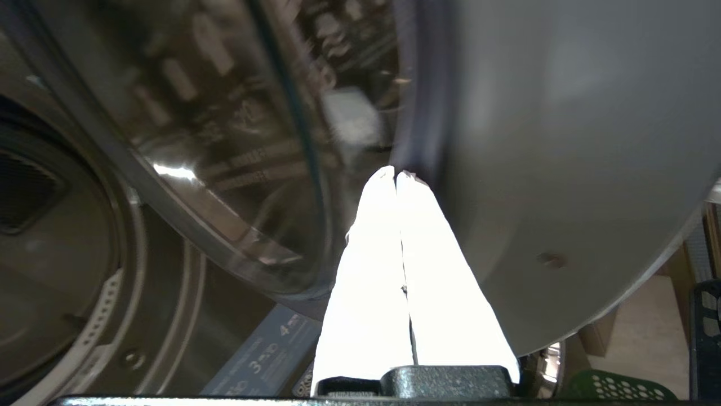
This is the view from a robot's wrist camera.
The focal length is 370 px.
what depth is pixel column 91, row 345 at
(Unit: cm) 42.9 cm or so.
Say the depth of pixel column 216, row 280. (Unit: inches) 19.9 in or so.
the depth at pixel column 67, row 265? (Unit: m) Roughly 0.416 m.
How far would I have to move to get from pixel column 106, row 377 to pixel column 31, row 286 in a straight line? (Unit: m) 0.131 m
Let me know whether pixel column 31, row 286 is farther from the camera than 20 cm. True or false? true
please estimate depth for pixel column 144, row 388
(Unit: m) Around 0.439 m.
